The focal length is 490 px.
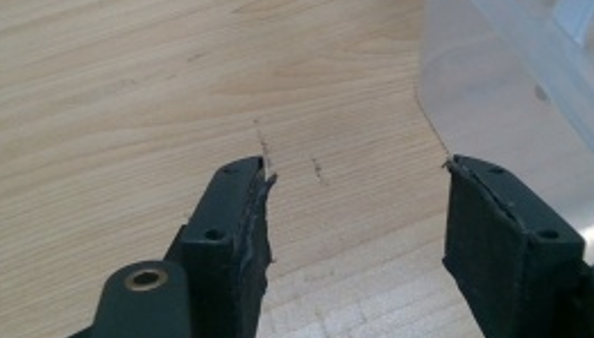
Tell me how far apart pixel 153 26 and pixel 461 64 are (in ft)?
0.592

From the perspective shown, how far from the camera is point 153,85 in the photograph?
0.266 m

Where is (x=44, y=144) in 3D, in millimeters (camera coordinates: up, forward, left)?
(13, 254, 130)

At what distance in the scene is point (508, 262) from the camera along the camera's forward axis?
0.078m

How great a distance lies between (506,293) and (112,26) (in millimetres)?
279

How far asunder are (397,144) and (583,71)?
0.381 ft

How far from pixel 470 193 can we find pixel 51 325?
0.186m

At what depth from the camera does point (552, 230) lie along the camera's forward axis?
0.246 ft

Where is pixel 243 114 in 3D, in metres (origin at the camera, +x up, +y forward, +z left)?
(0.027, 0.250, 0.027)

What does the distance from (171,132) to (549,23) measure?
0.179 meters

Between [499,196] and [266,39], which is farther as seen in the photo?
[266,39]

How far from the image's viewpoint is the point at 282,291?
0.202 m

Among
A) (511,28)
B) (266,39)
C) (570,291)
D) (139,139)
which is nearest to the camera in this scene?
(570,291)

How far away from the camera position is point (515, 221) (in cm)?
7.8

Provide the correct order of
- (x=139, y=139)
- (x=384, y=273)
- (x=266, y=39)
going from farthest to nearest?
(x=266, y=39), (x=139, y=139), (x=384, y=273)

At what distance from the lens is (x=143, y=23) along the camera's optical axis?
0.291 meters

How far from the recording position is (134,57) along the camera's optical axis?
0.278 m

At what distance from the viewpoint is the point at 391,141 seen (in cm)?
23.2

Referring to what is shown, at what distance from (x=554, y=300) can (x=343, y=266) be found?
133 millimetres

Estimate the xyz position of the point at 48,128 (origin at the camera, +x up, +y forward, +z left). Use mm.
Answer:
(21, 259, 130)

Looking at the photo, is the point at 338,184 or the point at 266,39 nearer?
the point at 338,184

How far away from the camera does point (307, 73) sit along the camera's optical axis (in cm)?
25.9

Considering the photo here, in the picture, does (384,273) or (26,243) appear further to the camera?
(26,243)
